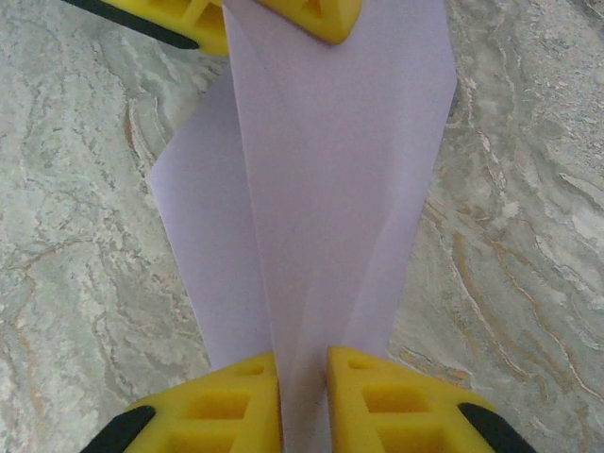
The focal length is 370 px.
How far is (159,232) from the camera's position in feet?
0.406

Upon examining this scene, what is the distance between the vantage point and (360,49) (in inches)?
4.14

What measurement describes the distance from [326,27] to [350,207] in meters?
0.050

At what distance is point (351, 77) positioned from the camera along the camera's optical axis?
0.342 feet

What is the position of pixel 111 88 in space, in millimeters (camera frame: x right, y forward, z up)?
(-76, 145, 55)

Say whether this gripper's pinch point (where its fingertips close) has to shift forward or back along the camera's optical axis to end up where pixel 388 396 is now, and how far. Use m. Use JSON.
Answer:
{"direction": "back", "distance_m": 0.021}

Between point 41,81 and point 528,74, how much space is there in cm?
21.6

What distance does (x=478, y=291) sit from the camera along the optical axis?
129 millimetres

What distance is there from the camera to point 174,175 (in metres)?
0.133

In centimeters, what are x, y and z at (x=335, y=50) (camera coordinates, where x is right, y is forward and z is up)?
(0.8, 9.6, 4.6)

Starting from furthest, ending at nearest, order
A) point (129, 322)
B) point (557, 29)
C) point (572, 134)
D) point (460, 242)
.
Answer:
1. point (557, 29)
2. point (572, 134)
3. point (460, 242)
4. point (129, 322)

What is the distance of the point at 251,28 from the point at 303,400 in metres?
0.089

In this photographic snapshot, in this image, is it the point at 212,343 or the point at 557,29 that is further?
the point at 557,29

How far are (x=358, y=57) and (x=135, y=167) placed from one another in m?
0.086

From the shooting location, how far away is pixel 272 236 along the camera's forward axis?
9.3cm

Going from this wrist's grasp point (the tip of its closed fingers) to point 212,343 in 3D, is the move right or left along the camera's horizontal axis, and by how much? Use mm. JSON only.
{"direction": "left", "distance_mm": 29}

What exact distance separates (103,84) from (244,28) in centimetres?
9.2

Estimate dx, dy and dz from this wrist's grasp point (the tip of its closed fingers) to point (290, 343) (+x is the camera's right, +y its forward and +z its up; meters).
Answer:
(-0.004, -0.003, 0.007)

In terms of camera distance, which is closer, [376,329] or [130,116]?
[376,329]

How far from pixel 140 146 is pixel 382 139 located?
0.288 feet

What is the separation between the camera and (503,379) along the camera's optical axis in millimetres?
118

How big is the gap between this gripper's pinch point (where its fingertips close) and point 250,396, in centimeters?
2.7

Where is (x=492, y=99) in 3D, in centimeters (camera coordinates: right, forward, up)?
(8.7, 16.8, 5.9)

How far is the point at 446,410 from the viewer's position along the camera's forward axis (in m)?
0.062

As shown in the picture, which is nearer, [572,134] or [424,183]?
[424,183]

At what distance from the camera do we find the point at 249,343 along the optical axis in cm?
11.1

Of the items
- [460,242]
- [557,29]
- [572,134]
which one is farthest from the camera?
[557,29]
